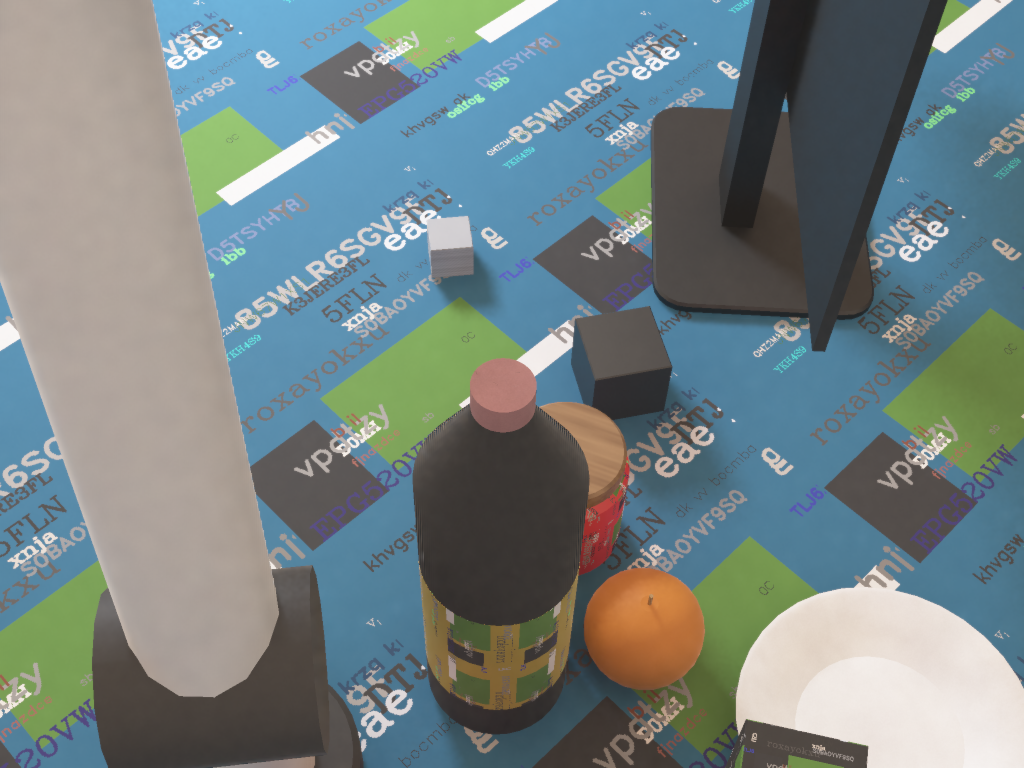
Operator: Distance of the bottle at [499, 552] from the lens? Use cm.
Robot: Approximately 63.7 cm
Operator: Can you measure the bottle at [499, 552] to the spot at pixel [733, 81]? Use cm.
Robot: Approximately 67.2 cm
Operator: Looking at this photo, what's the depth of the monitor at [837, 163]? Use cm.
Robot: Approximately 77.6 cm
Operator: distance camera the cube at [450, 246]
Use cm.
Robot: Approximately 101.5 cm
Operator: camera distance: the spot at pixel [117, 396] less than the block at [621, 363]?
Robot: Yes
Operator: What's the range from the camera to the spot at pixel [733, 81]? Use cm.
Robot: Approximately 117.6 cm
